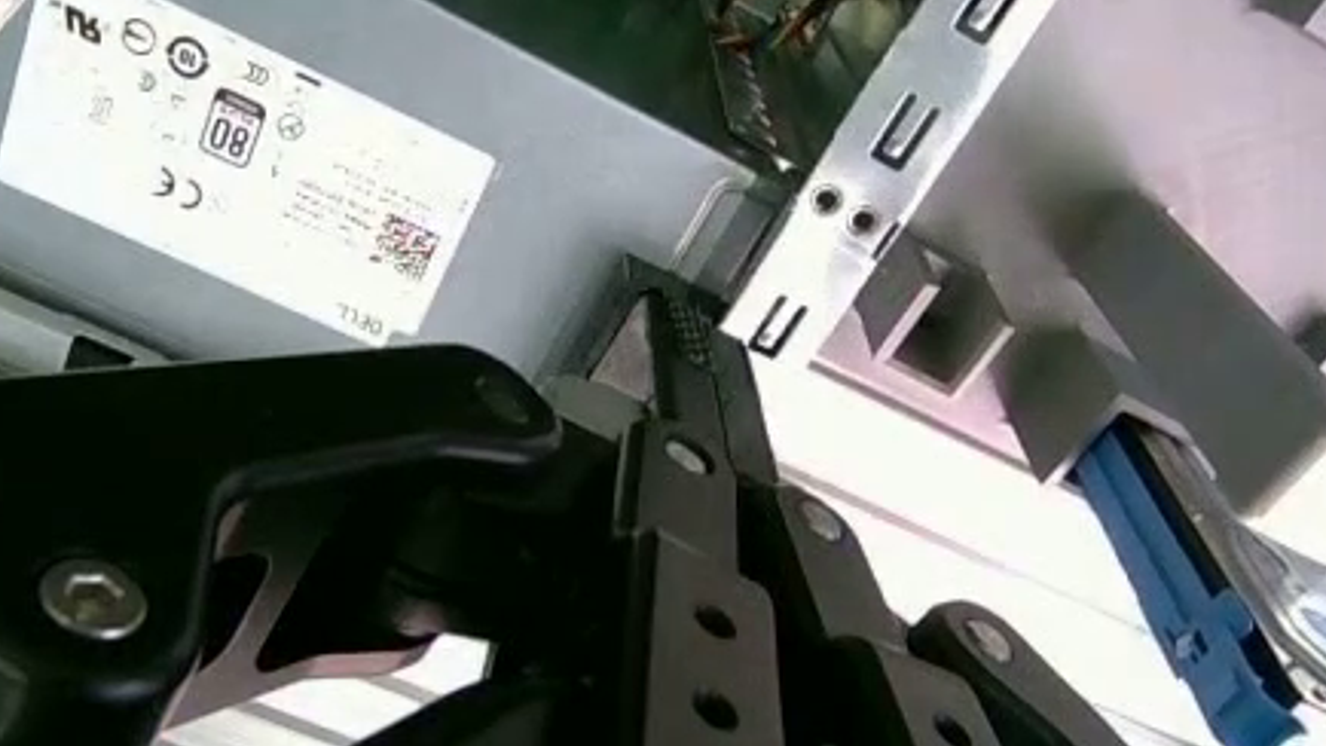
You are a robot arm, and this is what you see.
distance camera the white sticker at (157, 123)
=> About 201 millimetres
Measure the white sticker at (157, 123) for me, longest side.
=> About 77 millimetres
